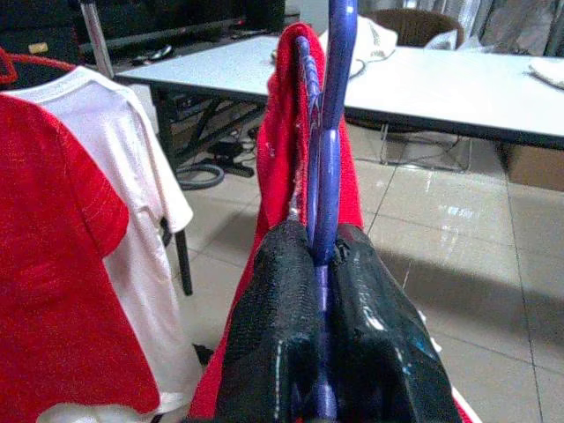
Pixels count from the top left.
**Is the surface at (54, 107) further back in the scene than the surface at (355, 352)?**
yes

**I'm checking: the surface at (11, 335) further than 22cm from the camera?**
yes

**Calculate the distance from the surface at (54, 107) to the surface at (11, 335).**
30.4cm

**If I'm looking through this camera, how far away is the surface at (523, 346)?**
106.3cm

